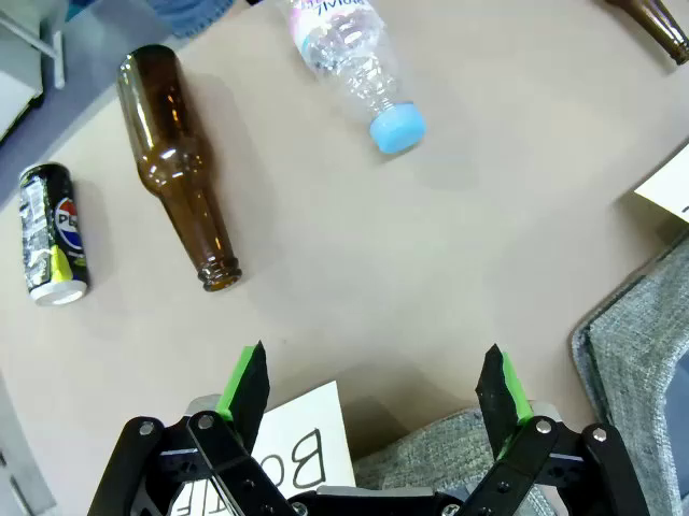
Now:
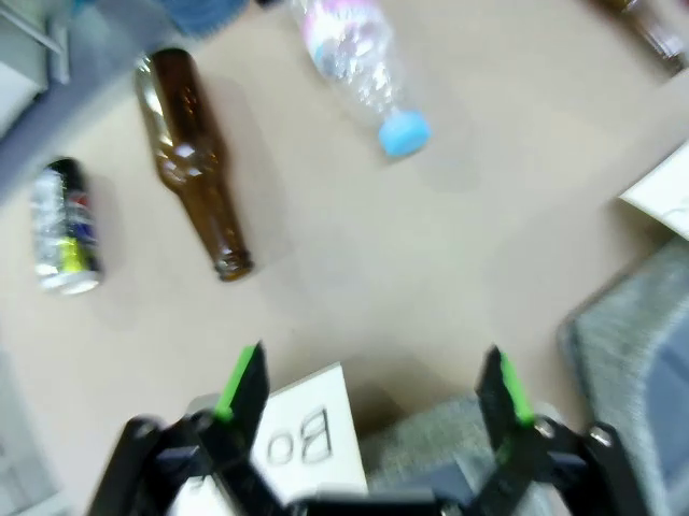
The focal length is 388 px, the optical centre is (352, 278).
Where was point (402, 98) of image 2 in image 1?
[394, 89]
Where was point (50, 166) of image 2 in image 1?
[32, 171]
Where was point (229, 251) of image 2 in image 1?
[214, 257]
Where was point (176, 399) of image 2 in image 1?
[164, 414]
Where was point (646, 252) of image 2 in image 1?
[659, 252]
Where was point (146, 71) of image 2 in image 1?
[127, 69]
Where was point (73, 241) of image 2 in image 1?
[54, 249]
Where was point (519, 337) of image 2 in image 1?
[527, 345]
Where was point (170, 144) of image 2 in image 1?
[152, 146]
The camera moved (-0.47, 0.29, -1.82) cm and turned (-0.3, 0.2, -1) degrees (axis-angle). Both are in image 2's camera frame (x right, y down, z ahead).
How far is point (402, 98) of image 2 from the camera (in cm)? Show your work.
Match in image 1: (394, 89)
Lens distortion: too large to triangulate
Estimated depth ≈ 25.6 cm
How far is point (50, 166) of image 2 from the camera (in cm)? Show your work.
Match in image 1: (32, 171)
Lens distortion: too large to triangulate
Estimated depth ≈ 27.7 cm
